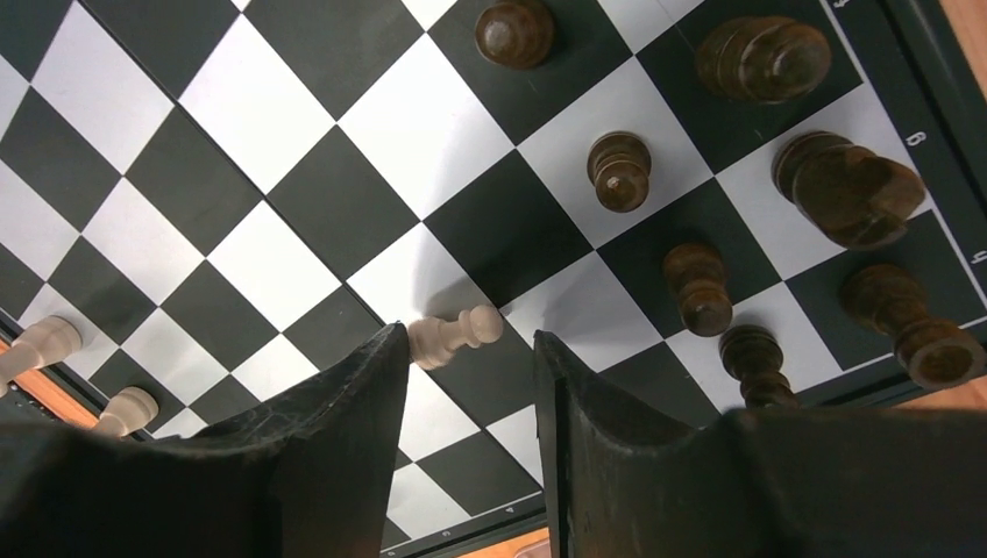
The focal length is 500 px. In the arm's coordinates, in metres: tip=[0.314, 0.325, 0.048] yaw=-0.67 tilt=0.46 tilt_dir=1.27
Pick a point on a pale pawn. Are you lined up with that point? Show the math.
Pale pawn: at (437, 336)
Where the gripper would land: (469, 335)
Error right in the image: about -0.010 m
Error up in the image: about -0.002 m
Image right, in the arm's axes = (cos(yaw), sin(yaw)) = (cos(-0.67), sin(-0.67)) = (0.784, -0.621)
Image up, in the arm's axes = (-sin(yaw), cos(yaw)) = (0.621, 0.784)
Move = error right * image right + error up * image up = -0.010 * (0.784, -0.621) + (-0.002) * (0.621, 0.784) = (-0.009, 0.005) m
Target = tip + move = (0.314, 0.325) + (-0.009, 0.005) = (0.305, 0.330) m
Distance to move = sqrt((-0.009)^2 + 0.005^2) = 0.010 m
Lined up (within 0.02 m)? 0.010 < 0.02, so yes
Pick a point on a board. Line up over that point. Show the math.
Board: at (292, 180)
Where the gripper would land: (469, 335)
Error right in the image: about -0.055 m
Error up in the image: about 0.043 m
Image right, in the arm's axes = (cos(yaw), sin(yaw)) = (cos(-0.67), sin(-0.67)) = (0.784, -0.621)
Image up, in the arm's axes = (-sin(yaw), cos(yaw)) = (0.621, 0.784)
Move = error right * image right + error up * image up = -0.055 * (0.784, -0.621) + 0.043 * (0.621, 0.784) = (-0.016, 0.068) m
Target = tip + move = (0.314, 0.325) + (-0.016, 0.068) = (0.298, 0.393) m
Distance to move = sqrt((-0.016)^2 + 0.068^2) = 0.070 m
Lined up before the move (within 0.02 m)? 0.070 >= 0.02, so no
